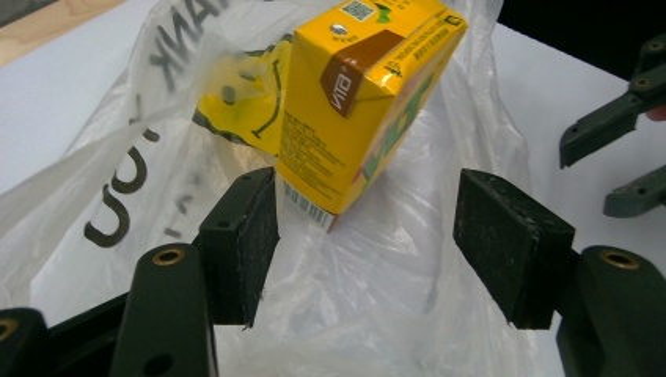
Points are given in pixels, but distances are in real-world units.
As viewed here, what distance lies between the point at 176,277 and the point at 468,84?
0.711 feet

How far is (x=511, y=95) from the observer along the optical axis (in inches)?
11.34

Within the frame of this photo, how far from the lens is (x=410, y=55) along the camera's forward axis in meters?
0.112

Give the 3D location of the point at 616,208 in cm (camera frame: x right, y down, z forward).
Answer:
(13.0, 0.9, 15.4)

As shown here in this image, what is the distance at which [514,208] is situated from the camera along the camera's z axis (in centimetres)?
7.8

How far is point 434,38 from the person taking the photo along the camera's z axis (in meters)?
0.119

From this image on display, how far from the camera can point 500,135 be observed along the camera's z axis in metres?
0.263

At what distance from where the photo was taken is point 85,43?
9.25 inches

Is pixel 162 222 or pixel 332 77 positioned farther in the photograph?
pixel 162 222

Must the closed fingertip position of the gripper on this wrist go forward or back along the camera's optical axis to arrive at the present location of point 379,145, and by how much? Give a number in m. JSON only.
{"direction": "forward", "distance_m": 0.025}

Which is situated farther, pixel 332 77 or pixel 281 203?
pixel 281 203

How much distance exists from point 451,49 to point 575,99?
0.230m

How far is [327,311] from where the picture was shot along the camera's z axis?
0.172 meters

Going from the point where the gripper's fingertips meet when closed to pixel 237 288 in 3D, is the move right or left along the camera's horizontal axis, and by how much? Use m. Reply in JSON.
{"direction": "left", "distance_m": 0.031}

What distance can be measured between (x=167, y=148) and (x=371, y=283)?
0.138m

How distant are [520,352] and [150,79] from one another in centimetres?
25.7

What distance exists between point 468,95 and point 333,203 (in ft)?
0.398

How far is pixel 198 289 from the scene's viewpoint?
0.061 metres

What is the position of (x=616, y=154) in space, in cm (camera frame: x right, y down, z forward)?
(23.0, -2.7, 27.2)

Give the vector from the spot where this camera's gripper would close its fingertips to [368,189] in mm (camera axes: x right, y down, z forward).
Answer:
(12, -6, 100)

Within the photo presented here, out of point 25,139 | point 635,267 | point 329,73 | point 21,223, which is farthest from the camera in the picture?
point 25,139

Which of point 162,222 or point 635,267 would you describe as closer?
point 635,267

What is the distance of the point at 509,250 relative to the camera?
0.253 ft

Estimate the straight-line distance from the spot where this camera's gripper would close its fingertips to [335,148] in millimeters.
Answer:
34

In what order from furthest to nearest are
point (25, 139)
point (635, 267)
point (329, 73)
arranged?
1. point (25, 139)
2. point (329, 73)
3. point (635, 267)

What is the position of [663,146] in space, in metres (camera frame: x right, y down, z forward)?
(0.282, -0.035, 0.287)

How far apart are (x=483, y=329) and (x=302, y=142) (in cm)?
14.0
